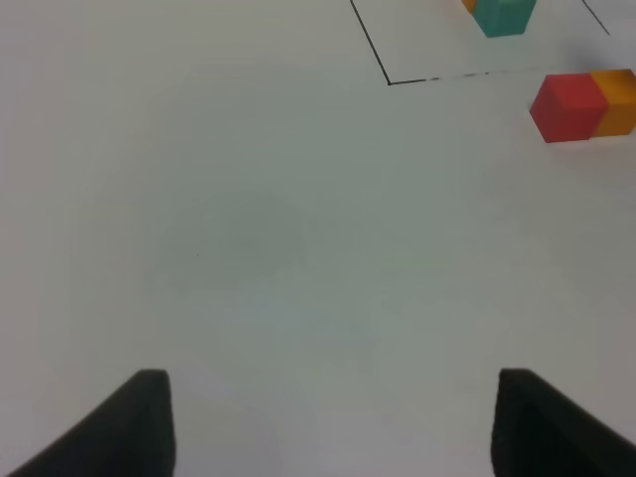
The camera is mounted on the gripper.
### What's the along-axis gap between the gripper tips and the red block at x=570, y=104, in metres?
0.37 metres more.

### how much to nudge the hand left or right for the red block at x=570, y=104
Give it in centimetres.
19 centimetres right, approximately.

